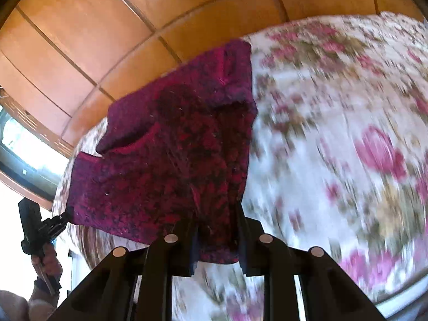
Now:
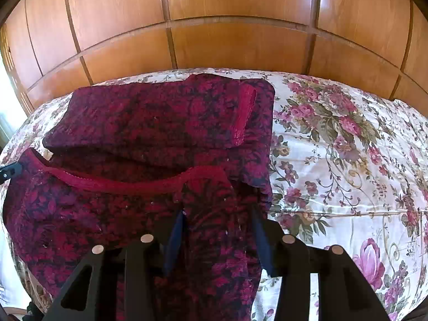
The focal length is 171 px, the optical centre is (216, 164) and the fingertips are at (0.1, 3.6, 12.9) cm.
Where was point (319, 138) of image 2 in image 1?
[302, 65]
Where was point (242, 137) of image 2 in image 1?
[226, 79]
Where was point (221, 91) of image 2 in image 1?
[205, 59]
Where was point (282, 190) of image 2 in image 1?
[271, 108]
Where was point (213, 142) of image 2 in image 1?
[208, 89]
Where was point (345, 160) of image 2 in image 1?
[330, 72]
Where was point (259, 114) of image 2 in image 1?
[237, 62]
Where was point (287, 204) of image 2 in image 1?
[277, 115]
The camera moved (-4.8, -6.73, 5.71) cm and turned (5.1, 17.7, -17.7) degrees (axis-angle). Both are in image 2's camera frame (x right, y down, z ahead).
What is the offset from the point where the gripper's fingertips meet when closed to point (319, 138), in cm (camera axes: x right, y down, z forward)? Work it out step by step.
Match in image 1: (302, 65)
Lens distortion: too large to triangulate
Depth: about 22.5 cm
Right of the camera: about 15.8 cm
Down from the camera: about -4.0 cm
From the fingertips = (right, down, depth) - fingertips = (15.8, -4.0, 22.5) - (0.1, 3.6, 12.9) = (15.7, -7.6, 9.6) cm
Is that point where the fingertips would close? no
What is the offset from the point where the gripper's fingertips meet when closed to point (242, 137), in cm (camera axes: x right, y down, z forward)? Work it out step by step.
Match in image 1: (226, 79)
Lens distortion: too large to triangulate
Depth: about 16.3 cm
Right of the camera: about 2.6 cm
Down from the camera: about -2.7 cm
From the fingertips = (right, down, depth) - fingertips = (2.6, -2.7, 16.3) - (0.1, 3.6, 12.9) = (2.5, -6.3, 3.4) cm
Is that point where the fingertips would close? no
